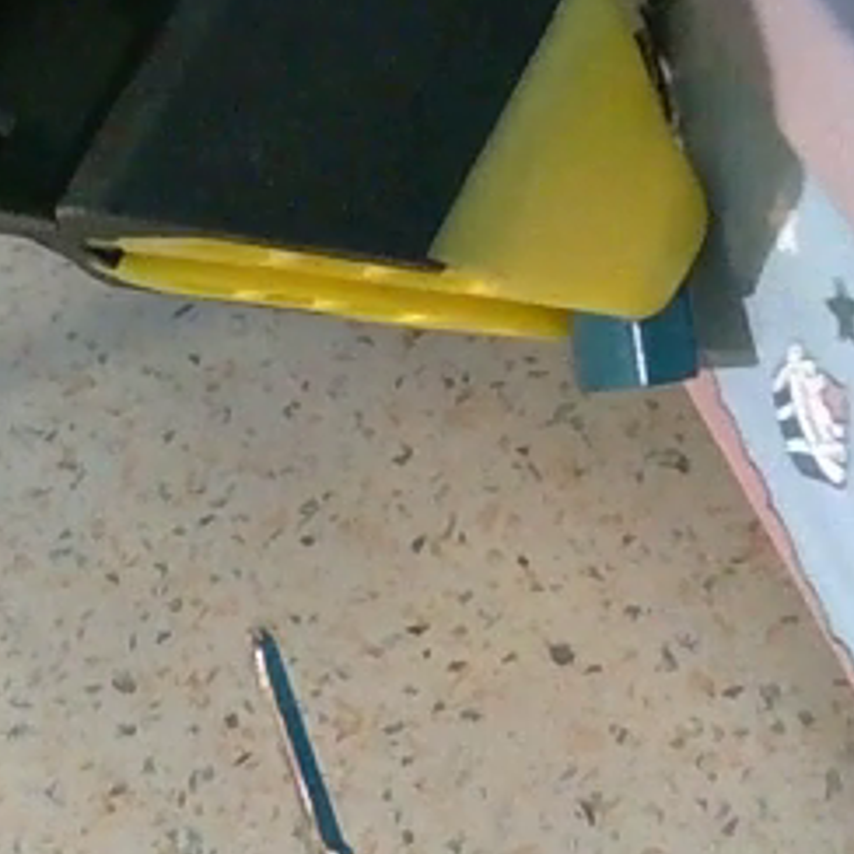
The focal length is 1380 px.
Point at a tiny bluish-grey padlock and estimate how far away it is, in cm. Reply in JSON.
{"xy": [642, 348], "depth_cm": 16.6}
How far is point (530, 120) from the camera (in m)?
0.14
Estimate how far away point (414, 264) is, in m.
0.14
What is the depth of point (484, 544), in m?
0.22
